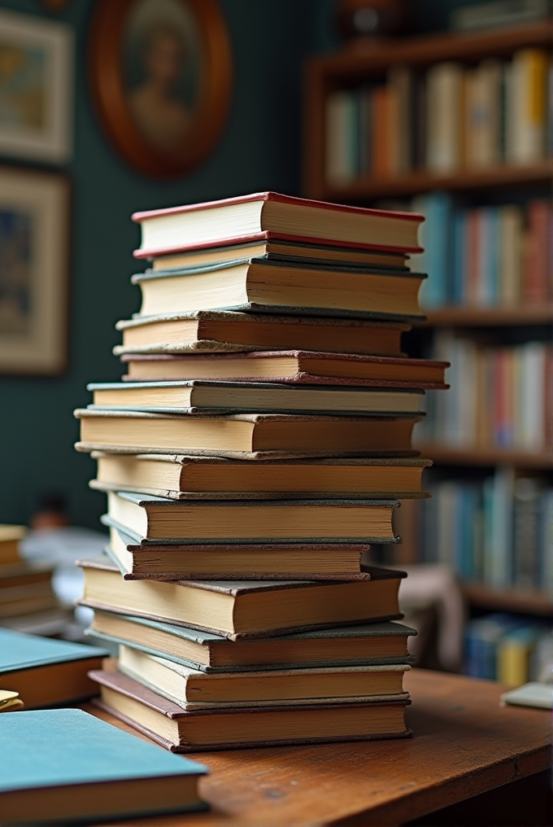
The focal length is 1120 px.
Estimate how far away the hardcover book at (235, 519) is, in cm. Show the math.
Opposite edges: (108, 516), (391, 525)
Real size ≈ 22.8 cm
Size in pixels = √((391 - 108)² + (525 - 516)²) = 283 px
Depth = focal length · real size / size in pixels = 1120 · 22.8 / 283 = 90.2 cm
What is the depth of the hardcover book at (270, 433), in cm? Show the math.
Opposite edges: (80, 431), (410, 437)
Real size ≈ 27.6 cm
Size in pixels = √((410 - 80)² + (437 - 431)²) = 330 px
Depth = focal length · real size / size in pixels = 1120 · 27.6 / 330 = 93.7 cm
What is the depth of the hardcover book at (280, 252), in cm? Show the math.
Opposite edges: (154, 257), (405, 254)
Real size ≈ 21.4 cm
Size in pixels = √((405 - 154)² + (257 - 254)²) = 251 px
Depth = focal length · real size / size in pixels = 1120 · 21.4 / 251 = 95.5 cm
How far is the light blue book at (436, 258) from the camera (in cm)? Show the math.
Opposite edges: (436, 193), (436, 308)
Real size ≈ 33.2 cm
Size in pixels = 308 - 193 = 115 px
Depth = focal length · real size / size in pixels = 1120 · 33.2 / 115 = 323.3 cm
